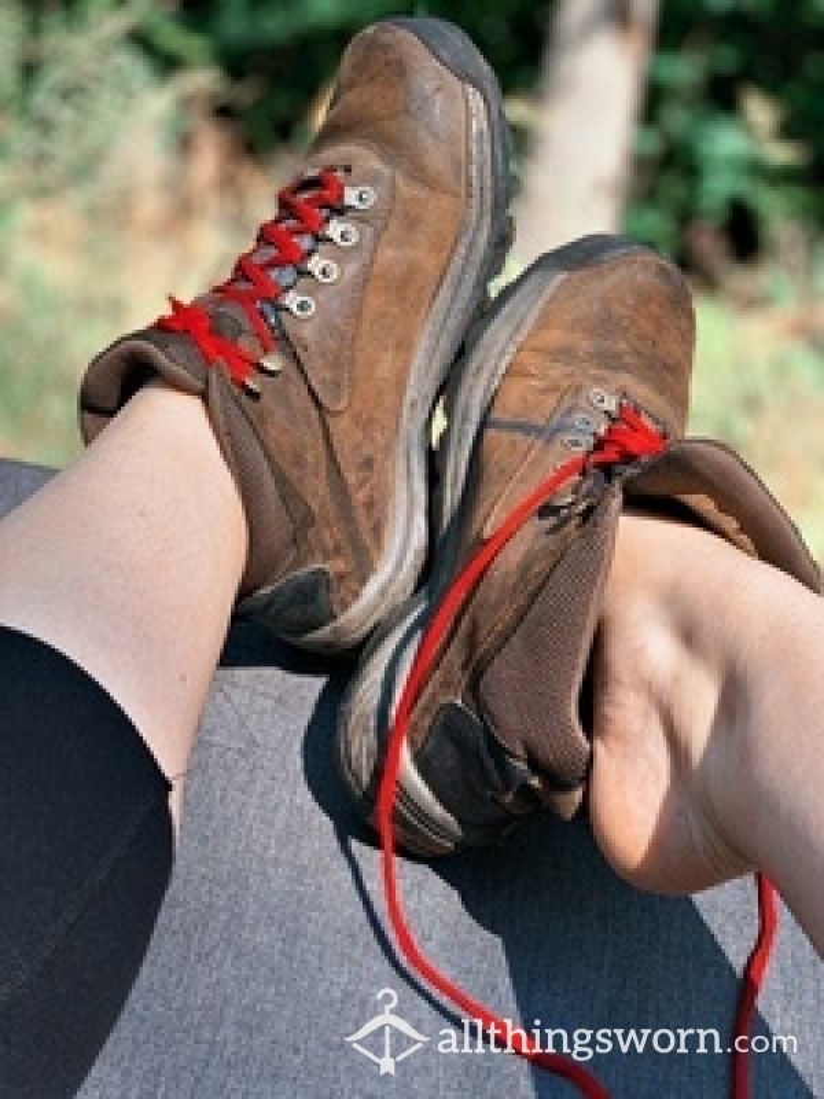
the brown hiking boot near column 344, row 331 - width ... 11.8 centimetres
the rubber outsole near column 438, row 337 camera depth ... 120.4 centimetres
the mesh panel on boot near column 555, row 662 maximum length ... 11.8 centimetres
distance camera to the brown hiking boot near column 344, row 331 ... 117.4 centimetres
